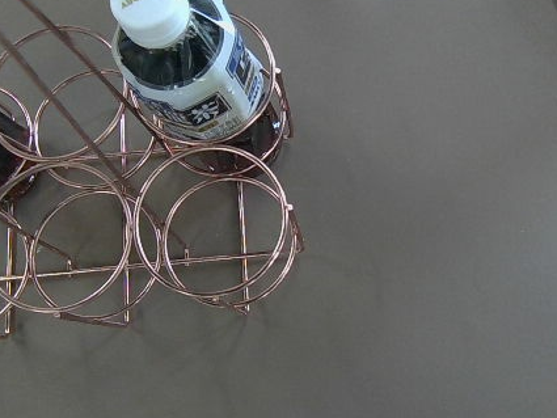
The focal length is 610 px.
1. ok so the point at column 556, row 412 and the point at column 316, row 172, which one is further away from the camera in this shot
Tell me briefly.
The point at column 316, row 172 sits farther back.
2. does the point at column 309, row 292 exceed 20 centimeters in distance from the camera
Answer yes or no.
yes
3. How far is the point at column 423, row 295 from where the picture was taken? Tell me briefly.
Around 43.1 centimeters.
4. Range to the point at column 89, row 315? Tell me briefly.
45.4 centimeters.
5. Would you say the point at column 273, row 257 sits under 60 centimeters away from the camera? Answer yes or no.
yes
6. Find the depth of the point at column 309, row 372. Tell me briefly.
42.6 centimeters or so.
